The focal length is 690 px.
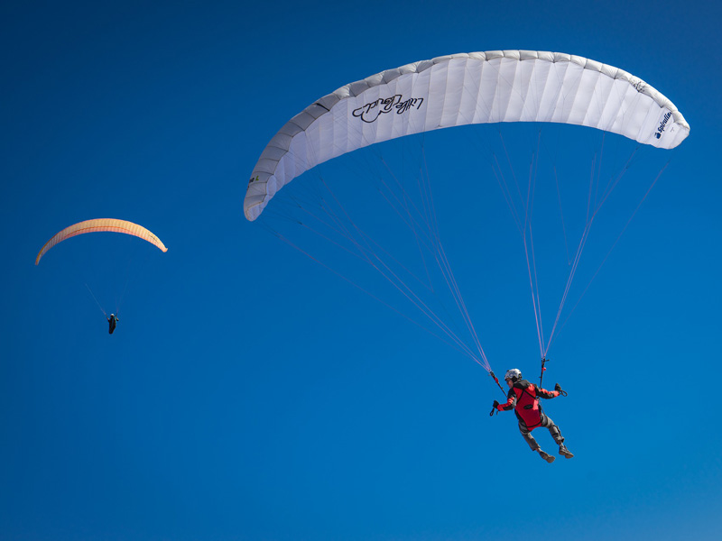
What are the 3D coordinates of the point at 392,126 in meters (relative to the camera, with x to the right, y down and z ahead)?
(0.61, -2.83, 13.61)

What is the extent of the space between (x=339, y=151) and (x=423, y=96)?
6.36ft

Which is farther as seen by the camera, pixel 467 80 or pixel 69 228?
pixel 69 228

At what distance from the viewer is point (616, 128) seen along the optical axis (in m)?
15.2

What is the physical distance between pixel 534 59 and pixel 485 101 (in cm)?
124

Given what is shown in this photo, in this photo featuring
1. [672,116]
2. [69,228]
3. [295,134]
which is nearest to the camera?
[295,134]

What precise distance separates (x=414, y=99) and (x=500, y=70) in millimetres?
1718

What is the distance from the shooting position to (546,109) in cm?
1433

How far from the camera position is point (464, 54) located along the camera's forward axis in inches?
498

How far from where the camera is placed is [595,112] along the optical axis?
579 inches

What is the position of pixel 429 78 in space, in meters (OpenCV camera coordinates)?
(1.27, -3.57, 12.88)

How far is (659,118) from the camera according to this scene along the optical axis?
14992mm

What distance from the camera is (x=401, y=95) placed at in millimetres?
12922

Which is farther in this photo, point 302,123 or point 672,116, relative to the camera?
point 672,116

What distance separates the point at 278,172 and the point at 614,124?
7.56m

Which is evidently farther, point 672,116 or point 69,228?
point 69,228

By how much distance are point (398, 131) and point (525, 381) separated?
5.44 m

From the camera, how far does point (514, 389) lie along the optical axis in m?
12.6

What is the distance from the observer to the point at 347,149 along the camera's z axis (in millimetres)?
13648

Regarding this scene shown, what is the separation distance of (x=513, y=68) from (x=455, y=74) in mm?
1182

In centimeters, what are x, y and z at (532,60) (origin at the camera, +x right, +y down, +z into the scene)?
(323, -394, 1302)

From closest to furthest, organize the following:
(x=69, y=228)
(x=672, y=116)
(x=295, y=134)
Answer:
(x=295, y=134), (x=672, y=116), (x=69, y=228)

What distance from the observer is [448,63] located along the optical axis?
12.7m
